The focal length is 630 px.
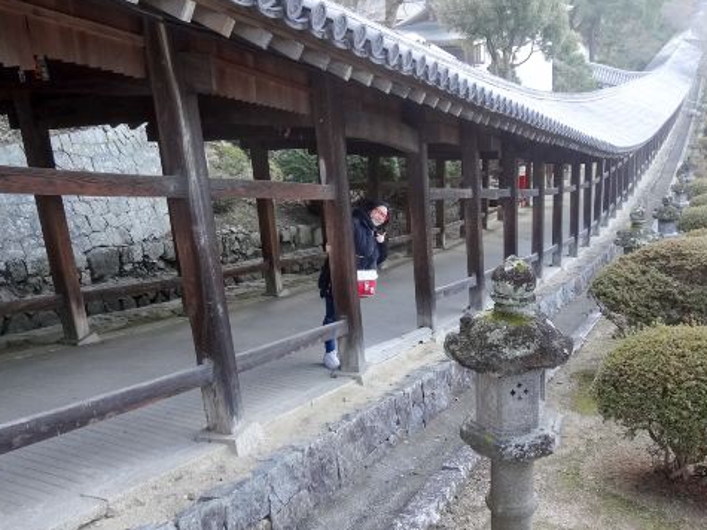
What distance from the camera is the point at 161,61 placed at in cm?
430

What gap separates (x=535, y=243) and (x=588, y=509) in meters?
7.72

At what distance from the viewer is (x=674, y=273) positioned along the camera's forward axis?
789cm

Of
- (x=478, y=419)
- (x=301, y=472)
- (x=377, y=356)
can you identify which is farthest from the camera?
(x=377, y=356)

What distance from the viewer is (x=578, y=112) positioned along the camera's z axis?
1749 centimetres

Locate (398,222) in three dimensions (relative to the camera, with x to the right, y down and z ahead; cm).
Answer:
(115, -109, 1596)

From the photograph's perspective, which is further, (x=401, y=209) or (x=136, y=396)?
(x=401, y=209)

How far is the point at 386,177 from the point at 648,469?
1147 centimetres

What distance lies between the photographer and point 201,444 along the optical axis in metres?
4.91

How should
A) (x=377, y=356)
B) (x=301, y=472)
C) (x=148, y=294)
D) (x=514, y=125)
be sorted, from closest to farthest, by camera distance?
(x=301, y=472) < (x=377, y=356) < (x=514, y=125) < (x=148, y=294)

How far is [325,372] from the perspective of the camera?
6.57m

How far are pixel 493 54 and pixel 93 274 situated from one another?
1816 centimetres

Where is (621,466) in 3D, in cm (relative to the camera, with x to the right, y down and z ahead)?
(234, 176, 546)

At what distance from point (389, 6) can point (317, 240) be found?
9.73m

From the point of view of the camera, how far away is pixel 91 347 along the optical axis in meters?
7.55

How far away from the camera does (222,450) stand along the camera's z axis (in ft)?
16.0

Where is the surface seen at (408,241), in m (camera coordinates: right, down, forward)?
(1.18, -0.50, 13.32)

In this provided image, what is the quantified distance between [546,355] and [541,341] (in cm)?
9

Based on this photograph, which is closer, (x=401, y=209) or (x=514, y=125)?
(x=514, y=125)

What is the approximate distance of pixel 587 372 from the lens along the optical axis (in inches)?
316

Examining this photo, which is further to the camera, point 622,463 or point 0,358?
point 0,358

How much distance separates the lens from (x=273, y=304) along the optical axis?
32.0 ft

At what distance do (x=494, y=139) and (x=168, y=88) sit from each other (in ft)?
23.5
